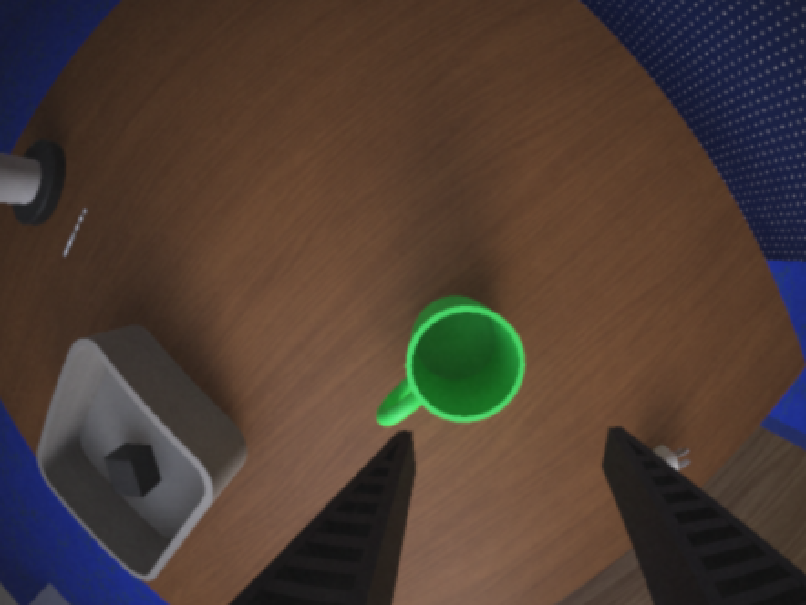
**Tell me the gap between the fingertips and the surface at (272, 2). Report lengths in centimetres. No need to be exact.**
39

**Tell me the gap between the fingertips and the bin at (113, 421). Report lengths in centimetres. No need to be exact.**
39

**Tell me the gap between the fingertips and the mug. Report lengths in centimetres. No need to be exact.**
19

